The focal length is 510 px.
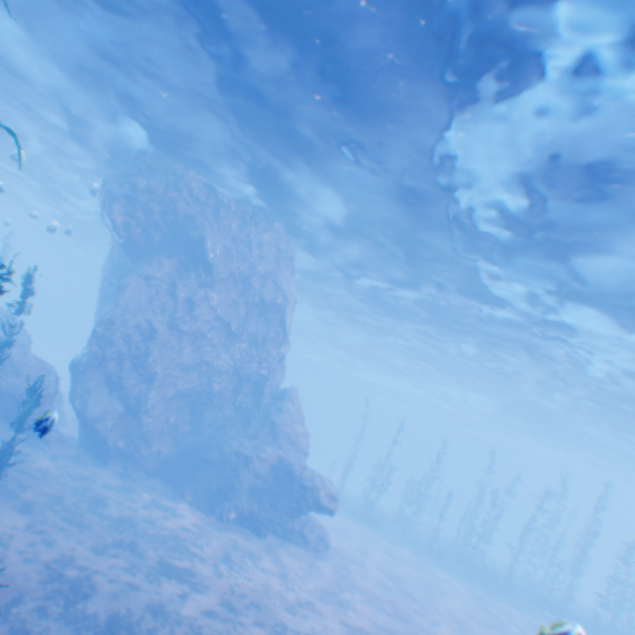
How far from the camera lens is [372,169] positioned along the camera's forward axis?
16.8 m

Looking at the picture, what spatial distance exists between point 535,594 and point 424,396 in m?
26.5

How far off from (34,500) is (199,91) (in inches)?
509

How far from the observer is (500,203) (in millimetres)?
16116

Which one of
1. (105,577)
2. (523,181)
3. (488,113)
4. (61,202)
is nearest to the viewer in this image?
(105,577)

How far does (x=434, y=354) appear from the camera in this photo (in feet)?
124

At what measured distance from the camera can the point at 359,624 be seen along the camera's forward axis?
45.9 ft

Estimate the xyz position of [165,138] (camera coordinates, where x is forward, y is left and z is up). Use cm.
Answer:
(2007, 612, 700)

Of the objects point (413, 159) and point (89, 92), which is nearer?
point (413, 159)

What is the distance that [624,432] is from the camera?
38.0 metres

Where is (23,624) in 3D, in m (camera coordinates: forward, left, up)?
(7.62, 5.01, -5.25)

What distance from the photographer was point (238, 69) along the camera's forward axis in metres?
14.3

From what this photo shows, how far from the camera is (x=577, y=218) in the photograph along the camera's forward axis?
1547cm

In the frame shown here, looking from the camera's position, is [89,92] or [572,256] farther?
[89,92]

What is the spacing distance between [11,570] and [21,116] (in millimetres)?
22407

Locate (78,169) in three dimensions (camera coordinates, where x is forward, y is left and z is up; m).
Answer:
(27.94, 13.69, 8.39)

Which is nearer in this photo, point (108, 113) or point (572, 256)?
point (572, 256)

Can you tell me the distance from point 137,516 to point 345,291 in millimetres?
19539

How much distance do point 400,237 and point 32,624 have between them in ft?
57.3

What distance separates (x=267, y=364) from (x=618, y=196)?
14.0 metres

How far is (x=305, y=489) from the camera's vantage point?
1863cm

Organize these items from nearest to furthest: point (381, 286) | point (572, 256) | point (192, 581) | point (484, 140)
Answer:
point (192, 581)
point (484, 140)
point (572, 256)
point (381, 286)

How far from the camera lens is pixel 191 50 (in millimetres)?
14191
